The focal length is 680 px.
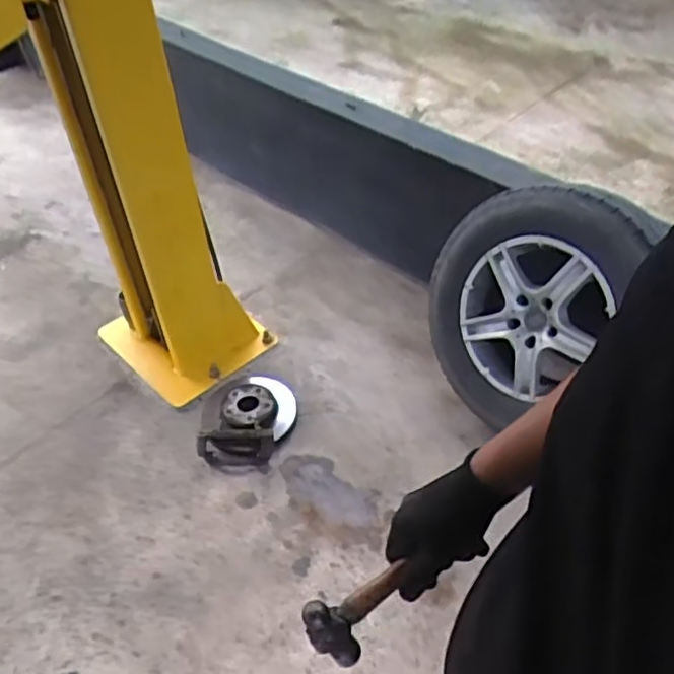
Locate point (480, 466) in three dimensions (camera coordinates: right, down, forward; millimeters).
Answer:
(123, 111, 582)

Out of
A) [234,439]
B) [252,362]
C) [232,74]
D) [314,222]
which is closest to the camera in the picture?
[234,439]

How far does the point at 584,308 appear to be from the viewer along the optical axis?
148.4cm

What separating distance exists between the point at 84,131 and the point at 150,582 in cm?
118.2

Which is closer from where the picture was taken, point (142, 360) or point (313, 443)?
point (313, 443)

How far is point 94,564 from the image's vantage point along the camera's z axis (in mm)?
1594

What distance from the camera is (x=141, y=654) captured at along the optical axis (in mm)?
1434

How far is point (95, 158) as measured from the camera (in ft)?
5.823

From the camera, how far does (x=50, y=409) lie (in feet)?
6.397

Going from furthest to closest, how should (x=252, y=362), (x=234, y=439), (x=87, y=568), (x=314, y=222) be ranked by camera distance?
(x=314, y=222)
(x=252, y=362)
(x=234, y=439)
(x=87, y=568)

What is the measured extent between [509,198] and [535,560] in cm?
129.6

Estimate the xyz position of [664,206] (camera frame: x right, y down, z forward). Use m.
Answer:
(1.126, -0.449, 2.333)

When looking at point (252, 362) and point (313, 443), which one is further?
point (252, 362)

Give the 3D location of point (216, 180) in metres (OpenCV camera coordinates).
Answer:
(-0.468, -0.610, 2.639)

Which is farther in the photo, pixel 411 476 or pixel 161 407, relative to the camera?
pixel 161 407

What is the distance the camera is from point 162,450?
1798 mm

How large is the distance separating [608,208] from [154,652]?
1.333m

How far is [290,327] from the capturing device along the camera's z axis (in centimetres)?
212.7

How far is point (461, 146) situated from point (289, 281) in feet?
2.307

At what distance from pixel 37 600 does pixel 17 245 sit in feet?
5.180

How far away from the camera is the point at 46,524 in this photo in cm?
167.5

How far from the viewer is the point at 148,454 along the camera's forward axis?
5.905ft

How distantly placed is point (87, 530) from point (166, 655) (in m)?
0.395
